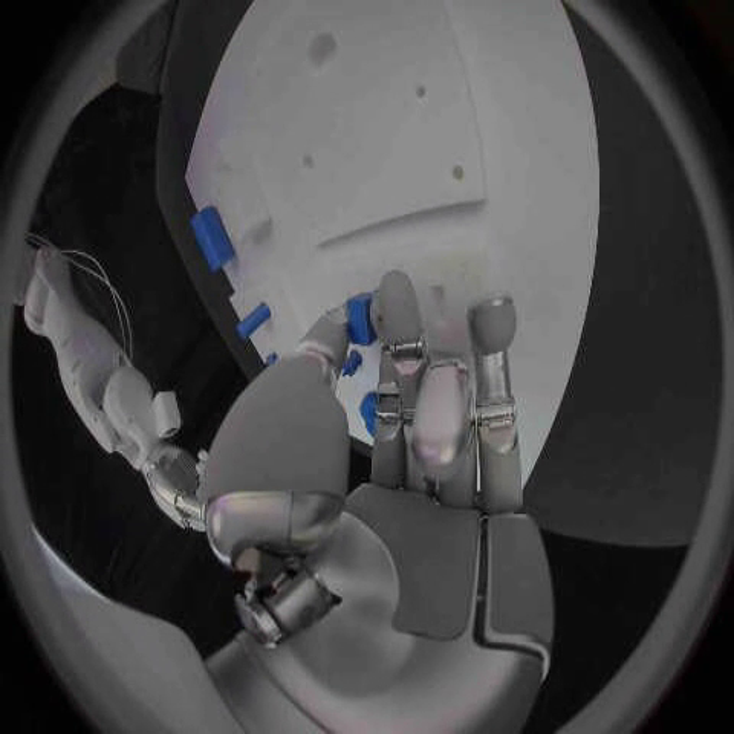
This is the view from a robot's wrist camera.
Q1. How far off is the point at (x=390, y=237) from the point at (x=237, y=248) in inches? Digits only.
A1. 8.0

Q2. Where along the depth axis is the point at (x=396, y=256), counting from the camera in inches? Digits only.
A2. 4.3

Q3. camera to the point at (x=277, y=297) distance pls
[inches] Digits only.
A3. 7.6

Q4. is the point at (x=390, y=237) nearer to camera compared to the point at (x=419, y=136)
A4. no

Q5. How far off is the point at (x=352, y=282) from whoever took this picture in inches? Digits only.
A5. 5.4

